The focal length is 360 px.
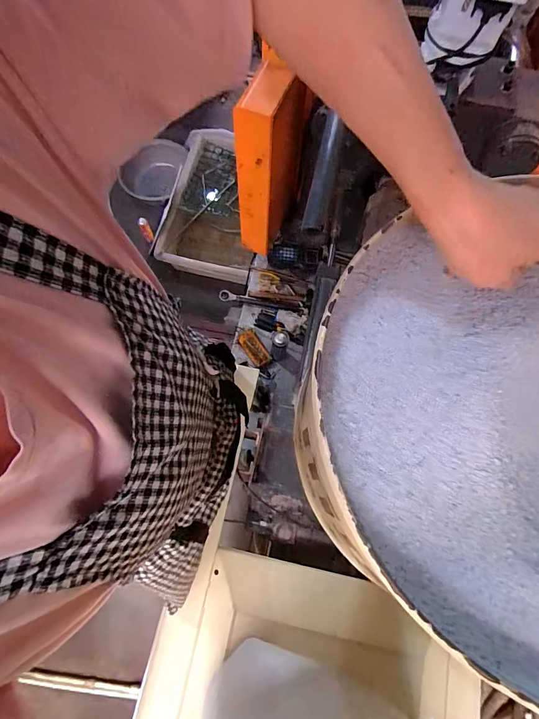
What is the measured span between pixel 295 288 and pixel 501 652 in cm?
144.7

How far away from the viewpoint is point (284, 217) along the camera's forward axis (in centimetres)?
153.0

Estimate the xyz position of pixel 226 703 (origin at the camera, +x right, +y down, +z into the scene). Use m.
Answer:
(-0.069, 0.547, 0.574)

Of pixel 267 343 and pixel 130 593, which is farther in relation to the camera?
pixel 130 593

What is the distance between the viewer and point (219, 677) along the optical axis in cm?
63.1

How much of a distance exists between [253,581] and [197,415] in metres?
0.546

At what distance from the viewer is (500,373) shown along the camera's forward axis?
0.273 meters

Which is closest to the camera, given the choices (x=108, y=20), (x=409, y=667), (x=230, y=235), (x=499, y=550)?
(x=108, y=20)

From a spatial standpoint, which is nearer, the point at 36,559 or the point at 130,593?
the point at 36,559

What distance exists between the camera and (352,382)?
315mm

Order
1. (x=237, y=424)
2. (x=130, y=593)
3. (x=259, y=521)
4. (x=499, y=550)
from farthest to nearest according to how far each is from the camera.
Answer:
(x=130, y=593) > (x=259, y=521) > (x=237, y=424) > (x=499, y=550)

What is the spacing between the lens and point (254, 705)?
1.767ft

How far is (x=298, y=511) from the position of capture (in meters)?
0.886

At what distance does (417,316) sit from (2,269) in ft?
0.973

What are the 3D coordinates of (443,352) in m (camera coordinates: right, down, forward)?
(0.142, -0.006, 0.294)

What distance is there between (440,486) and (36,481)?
0.879 ft

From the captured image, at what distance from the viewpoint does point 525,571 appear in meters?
0.266

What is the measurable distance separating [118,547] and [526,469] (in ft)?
1.036

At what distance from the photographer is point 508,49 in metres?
1.014

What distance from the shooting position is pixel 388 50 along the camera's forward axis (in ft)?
0.648

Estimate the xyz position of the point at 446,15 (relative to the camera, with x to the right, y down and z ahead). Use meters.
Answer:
(0.411, -0.802, 0.841)

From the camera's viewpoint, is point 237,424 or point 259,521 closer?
point 237,424

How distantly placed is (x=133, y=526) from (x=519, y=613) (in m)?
0.295
